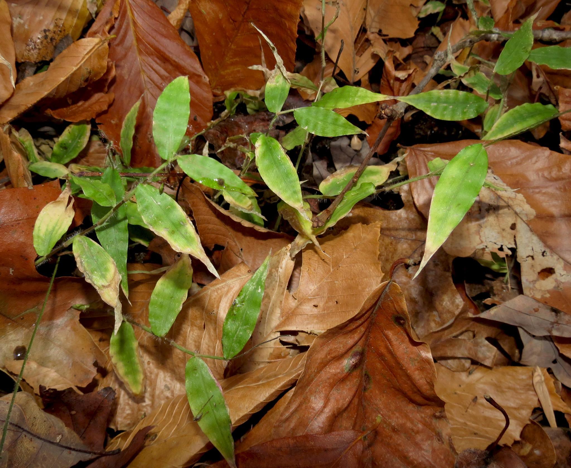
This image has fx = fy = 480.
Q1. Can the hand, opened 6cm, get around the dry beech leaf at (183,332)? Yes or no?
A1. yes

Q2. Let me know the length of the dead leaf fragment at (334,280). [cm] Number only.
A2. 4.8

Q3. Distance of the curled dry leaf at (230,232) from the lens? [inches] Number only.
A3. 6.9

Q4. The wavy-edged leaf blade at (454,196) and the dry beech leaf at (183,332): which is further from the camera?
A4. dry beech leaf

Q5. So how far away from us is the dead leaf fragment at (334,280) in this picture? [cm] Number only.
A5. 17.1

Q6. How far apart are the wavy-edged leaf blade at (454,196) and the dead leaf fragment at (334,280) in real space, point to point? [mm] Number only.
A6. 52

